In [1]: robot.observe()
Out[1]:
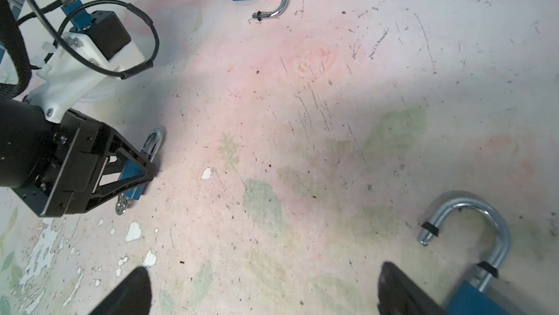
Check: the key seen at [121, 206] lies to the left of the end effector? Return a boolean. true
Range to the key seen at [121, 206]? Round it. approx. 29 centimeters
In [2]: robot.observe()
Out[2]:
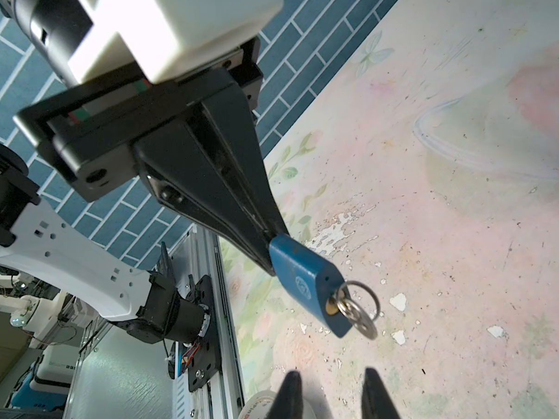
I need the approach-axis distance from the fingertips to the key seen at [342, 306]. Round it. approx. 2 centimeters
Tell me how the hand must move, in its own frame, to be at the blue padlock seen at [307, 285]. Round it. 1 centimeter left / 1 centimeter up / 3 centimeters forward
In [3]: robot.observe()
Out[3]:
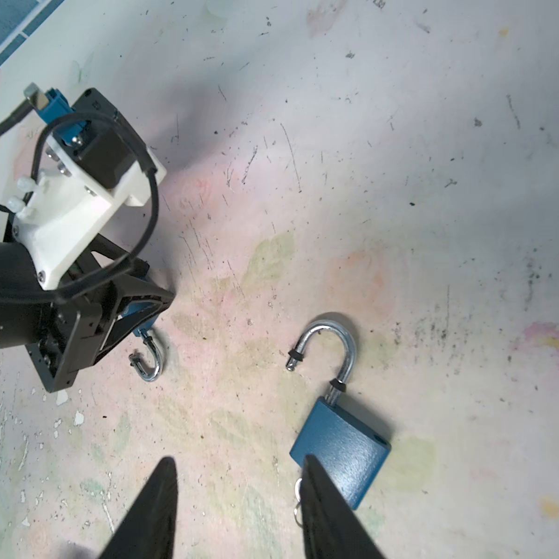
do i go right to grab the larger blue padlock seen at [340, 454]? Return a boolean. true
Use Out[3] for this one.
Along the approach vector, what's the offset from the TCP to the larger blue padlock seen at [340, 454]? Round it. approx. 6 centimeters
